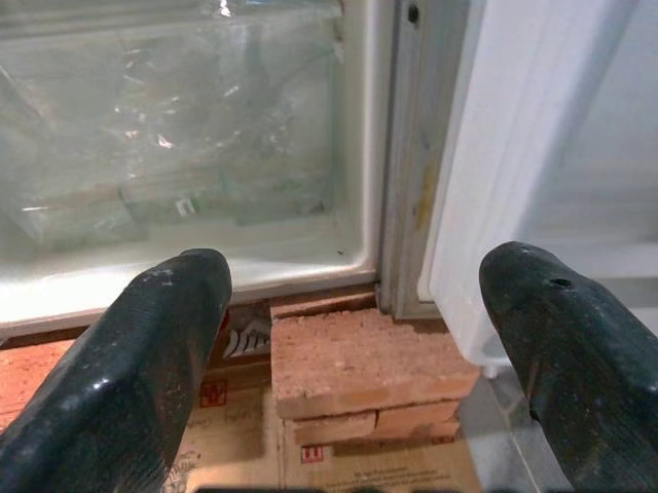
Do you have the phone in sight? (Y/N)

N

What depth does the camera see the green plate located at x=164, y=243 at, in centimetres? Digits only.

no green plate visible

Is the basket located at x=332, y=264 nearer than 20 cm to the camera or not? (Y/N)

no basket visible

